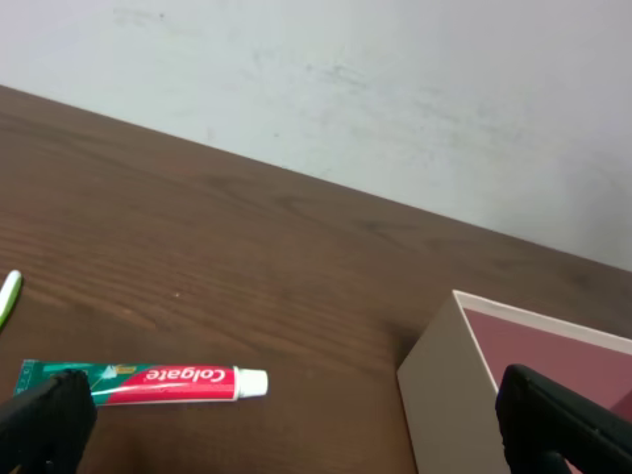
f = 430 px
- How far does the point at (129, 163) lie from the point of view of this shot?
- 48.2 cm
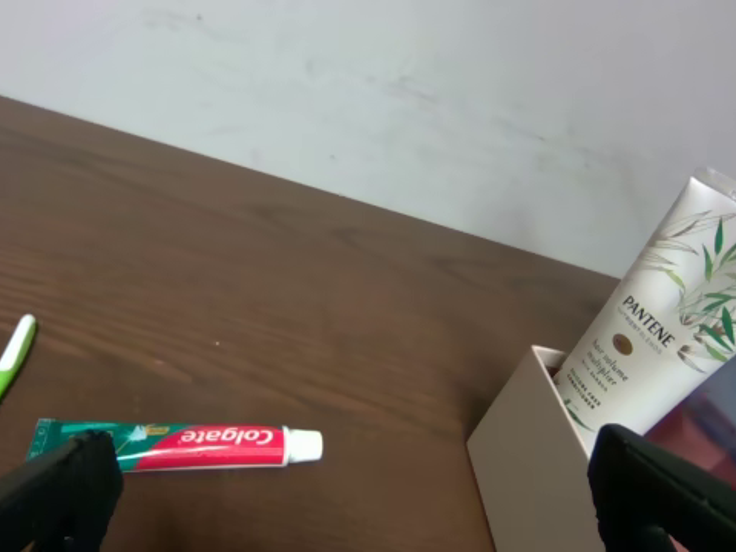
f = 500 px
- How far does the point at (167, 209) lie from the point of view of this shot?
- 46.0 cm
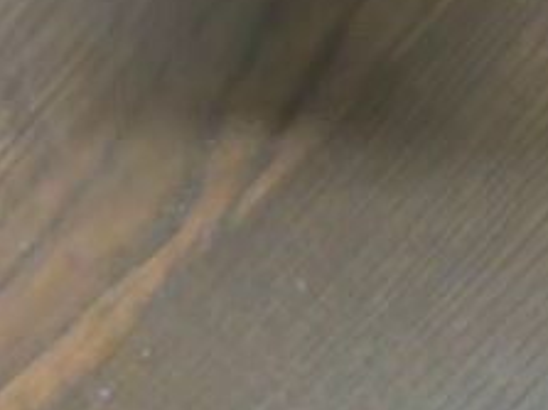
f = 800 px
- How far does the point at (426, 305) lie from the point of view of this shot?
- 25.4 cm
